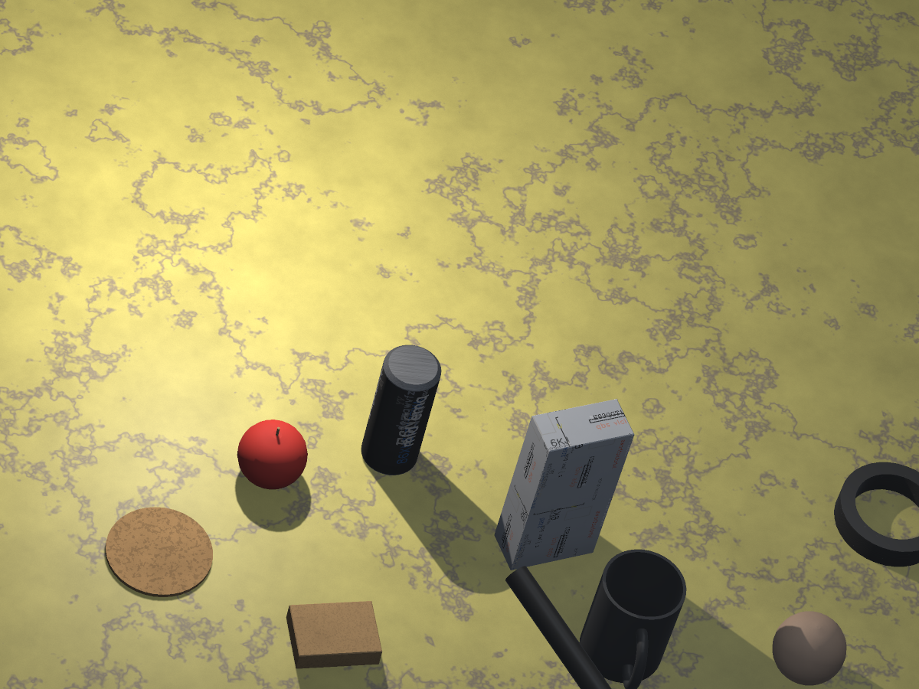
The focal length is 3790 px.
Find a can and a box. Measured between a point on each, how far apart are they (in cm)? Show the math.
Can: pixel (400, 409), depth ≈ 340.9 cm
Box: pixel (334, 635), depth ≈ 333.8 cm
Gap in the image plane ≈ 20.5 cm
Depth gap = 340.9 − 333.8 = 7.1 cm
Straight-line distance = √(gap in the image plane² + depth gap²) = √(20.5² + 7.1²) = 21.7 cm
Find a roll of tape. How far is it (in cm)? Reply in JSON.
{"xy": [863, 533], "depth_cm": 351.5}
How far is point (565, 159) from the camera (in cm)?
378.0
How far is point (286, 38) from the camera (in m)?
3.82
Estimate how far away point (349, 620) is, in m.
3.35
